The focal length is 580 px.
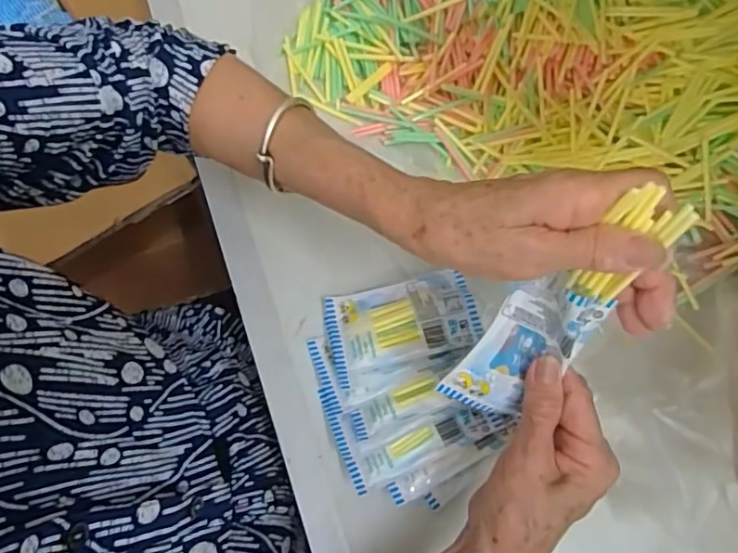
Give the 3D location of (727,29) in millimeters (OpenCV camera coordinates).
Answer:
(274, -189, 441)

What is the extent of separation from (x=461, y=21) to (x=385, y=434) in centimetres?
32.9

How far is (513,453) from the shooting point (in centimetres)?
30.7

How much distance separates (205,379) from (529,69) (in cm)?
35.7

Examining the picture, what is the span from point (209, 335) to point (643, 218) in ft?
1.32

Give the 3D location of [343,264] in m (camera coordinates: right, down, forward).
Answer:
(-0.020, -0.009, 0.438)

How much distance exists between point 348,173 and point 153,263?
2.024ft

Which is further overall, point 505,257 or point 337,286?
point 337,286

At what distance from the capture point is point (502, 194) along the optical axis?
0.859 feet

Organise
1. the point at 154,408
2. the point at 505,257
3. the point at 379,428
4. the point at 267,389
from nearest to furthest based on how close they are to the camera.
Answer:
the point at 505,257 → the point at 154,408 → the point at 379,428 → the point at 267,389

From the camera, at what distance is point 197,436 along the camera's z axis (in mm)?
365

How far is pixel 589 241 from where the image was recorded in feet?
0.86

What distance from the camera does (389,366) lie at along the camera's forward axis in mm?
396

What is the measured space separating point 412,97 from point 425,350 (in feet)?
0.70

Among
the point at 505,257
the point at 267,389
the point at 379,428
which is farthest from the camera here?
the point at 267,389

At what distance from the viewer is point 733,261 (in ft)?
1.40

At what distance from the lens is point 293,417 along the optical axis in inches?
16.35

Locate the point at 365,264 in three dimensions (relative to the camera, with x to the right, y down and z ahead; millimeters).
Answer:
(-3, -9, 439)

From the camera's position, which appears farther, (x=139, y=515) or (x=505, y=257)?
(x=139, y=515)

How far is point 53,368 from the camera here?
11.02 inches

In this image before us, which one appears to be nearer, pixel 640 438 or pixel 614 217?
pixel 614 217

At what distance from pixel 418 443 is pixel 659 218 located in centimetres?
20.7

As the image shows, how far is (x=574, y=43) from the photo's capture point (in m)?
0.45
